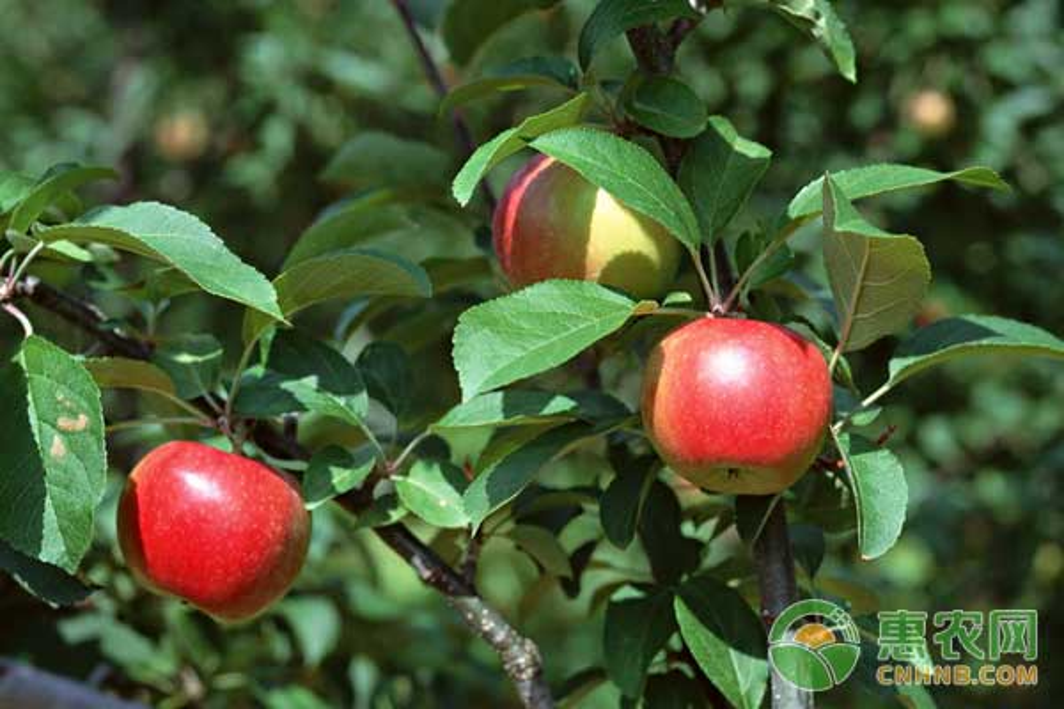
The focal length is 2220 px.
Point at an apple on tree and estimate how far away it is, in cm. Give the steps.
Position in the image: (213, 529)
Endpoints: (125, 488), (300, 568)
Apparent span = sqrt((300 - 125)^2 + (568 - 488)^2) = 192 px
Actual span: about 7.6 cm
Depth = focal length * actual span / apparent span = 2220 * 7.6 / 192 = 87.9 cm
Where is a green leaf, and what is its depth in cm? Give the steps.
Position in the image: (172, 249)
Endpoints: (41, 229), (275, 293)
Apparent span = sqrt((275 - 41)^2 + (293 - 229)^2) = 243 px
Actual span: about 9.0 cm
Depth = focal length * actual span / apparent span = 2220 * 9.0 / 243 = 82.2 cm
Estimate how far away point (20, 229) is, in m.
0.857
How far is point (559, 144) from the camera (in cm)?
80.6
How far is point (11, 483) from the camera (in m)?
0.817
